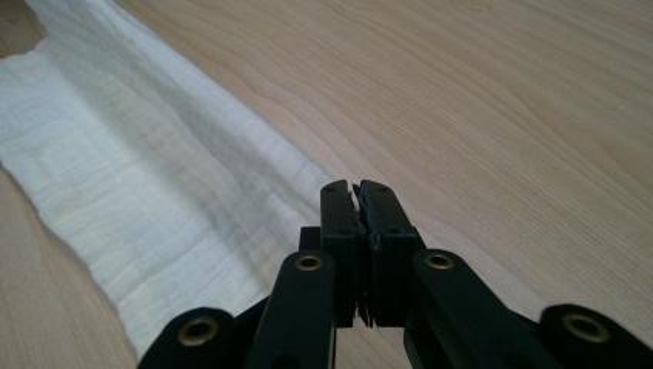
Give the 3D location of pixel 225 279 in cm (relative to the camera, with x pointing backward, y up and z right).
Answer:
(-15.3, -4.4, -4.6)

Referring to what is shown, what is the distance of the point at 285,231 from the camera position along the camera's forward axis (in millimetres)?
161

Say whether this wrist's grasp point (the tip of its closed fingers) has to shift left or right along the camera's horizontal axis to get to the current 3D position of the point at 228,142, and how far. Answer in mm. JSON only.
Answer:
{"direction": "left", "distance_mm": 62}

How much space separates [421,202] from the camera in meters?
0.176

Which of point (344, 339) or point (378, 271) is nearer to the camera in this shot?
point (378, 271)

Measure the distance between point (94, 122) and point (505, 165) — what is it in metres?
0.250

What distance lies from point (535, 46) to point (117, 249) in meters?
0.301

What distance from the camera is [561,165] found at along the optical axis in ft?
0.616

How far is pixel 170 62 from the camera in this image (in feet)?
0.726

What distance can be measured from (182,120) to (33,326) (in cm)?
12.2

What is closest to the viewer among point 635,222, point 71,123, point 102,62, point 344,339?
point 344,339

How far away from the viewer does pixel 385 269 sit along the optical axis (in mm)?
73

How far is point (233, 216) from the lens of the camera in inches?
6.77

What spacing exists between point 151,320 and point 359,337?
0.091 metres

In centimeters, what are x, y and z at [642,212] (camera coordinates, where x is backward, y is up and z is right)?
(-17.1, -1.5, 16.3)

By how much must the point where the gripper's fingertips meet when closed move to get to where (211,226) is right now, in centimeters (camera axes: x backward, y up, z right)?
(-5.8, -1.5, -6.7)

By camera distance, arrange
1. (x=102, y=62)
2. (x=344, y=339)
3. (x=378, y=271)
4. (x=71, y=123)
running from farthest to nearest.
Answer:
1. (x=102, y=62)
2. (x=71, y=123)
3. (x=344, y=339)
4. (x=378, y=271)

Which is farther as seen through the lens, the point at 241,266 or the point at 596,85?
the point at 596,85

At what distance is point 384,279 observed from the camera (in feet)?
0.239

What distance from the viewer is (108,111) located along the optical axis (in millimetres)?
214

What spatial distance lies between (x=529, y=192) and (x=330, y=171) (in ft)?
0.352

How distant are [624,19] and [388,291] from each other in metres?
0.327

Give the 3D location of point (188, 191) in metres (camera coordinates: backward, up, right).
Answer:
(-0.181, -0.004, -0.074)

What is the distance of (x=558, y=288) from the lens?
15.1 cm

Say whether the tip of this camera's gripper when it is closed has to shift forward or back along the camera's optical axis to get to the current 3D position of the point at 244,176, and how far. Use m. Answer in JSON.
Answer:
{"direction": "forward", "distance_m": 0.064}

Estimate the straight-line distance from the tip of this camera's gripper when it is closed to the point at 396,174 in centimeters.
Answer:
8.1
